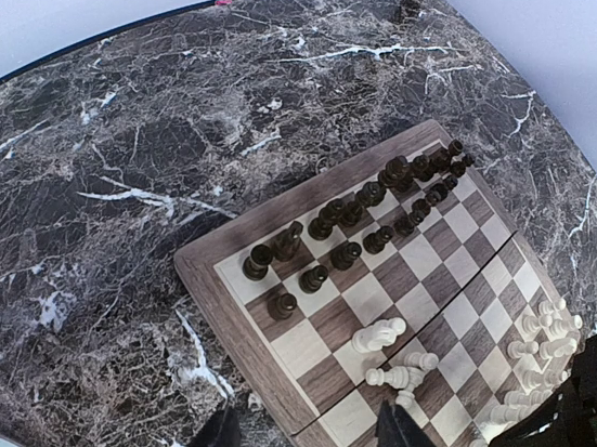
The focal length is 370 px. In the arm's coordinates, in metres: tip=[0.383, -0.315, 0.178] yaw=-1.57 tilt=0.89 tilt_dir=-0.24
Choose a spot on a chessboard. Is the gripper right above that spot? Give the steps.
Chessboard: pixel (463, 277)
Spot straight below the gripper: (240, 403)
Gap right in the picture ≈ 0.176 m
Gap up in the picture ≈ 0.094 m
Picture right, in the arm's axes = (cos(yaw), sin(yaw)) = (cos(-1.57), sin(-1.57)) = (0.001, -1.000)
Picture up, in the arm's axes = (-sin(yaw), cos(yaw)) = (1.000, 0.001)
Move = gap right × picture right + gap up × picture up = 0.176 × (0.001, -1.000) + 0.094 × (1.000, 0.001) = (0.094, -0.176) m
Goal = tip + move = (0.383, -0.315) + (0.094, -0.176) = (0.477, -0.491) m
Length of the move = √(0.094² + (-0.176)²) = 0.200 m
Lined up (within 0.02 m)? 0.200 ≥ 0.02, so no
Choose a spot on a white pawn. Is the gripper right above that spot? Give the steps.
White pawn: pixel (518, 350)
Spot straight below the gripper: (240, 403)
Gap right in the picture ≈ 0.224 m
Gap up in the picture ≈ 0.028 m
Picture right, in the arm's axes = (cos(yaw), sin(yaw)) = (cos(-1.57), sin(-1.57)) = (0.001, -1.000)
Picture up, in the arm's axes = (-sin(yaw), cos(yaw)) = (1.000, 0.001)
Move = gap right × picture right + gap up × picture up = 0.224 × (0.001, -1.000) + 0.028 × (1.000, 0.001) = (0.028, -0.224) m
Goal = tip + move = (0.383, -0.315) + (0.028, -0.224) = (0.411, -0.539) m
Length of the move = √(0.028² + (-0.224)²) = 0.226 m
Lined up (within 0.02 m)? 0.226 ≥ 0.02, so no
